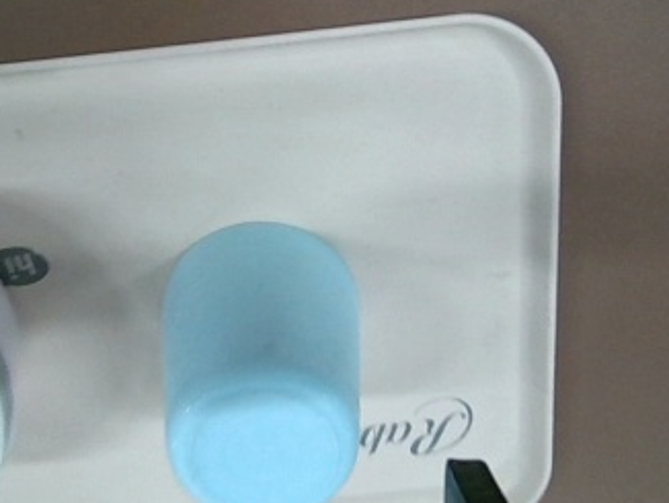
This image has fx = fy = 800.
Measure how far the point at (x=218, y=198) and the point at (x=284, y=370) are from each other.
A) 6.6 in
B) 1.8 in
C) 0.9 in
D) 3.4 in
D

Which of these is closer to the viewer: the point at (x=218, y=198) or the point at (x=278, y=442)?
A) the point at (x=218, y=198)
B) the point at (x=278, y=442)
B

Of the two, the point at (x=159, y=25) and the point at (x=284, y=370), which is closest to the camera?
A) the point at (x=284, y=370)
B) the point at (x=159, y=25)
A

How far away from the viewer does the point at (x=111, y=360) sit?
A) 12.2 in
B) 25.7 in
A

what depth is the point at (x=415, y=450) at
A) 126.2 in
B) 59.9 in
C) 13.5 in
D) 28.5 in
C

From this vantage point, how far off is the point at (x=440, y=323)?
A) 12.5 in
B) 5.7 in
A

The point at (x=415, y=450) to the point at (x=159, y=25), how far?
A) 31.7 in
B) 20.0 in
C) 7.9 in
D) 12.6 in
C

